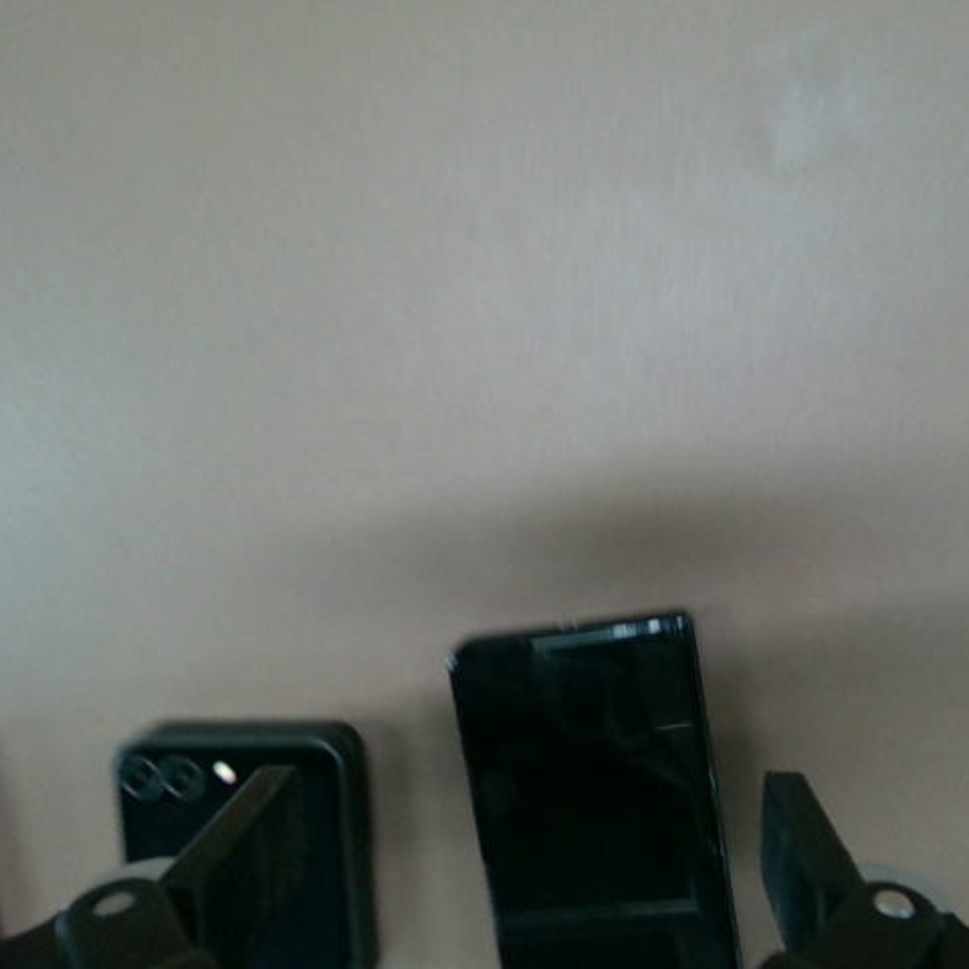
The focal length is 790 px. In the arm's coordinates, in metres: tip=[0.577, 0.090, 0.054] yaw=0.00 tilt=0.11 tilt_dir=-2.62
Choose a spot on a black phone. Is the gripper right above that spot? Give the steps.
Black phone: at (584, 717)
Spot straight below the gripper: (564, 690)
Gap right in the image ≈ 0.006 m
Gap up in the image ≈ -0.008 m
Image right, in the arm's axes = (cos(yaw), sin(yaw)) = (cos(0.00), sin(0.00)) = (1.000, 0.000)
Image up, in the arm's axes = (-sin(yaw), cos(yaw)) = (0.000, 1.000)
Move = gap right × image right + gap up × image up = 0.006 × (1.000, 0.000) + (-0.008) × (0.000, 1.000) = (0.006, -0.008) m
Goal = tip + move = (0.577, 0.090) + (0.006, -0.008) = (0.583, 0.082) m
Length of the move = √(0.006² + (-0.008)²) = 0.010 m
Lined up (within 0.02 m)? 0.010 < 0.02, so yes
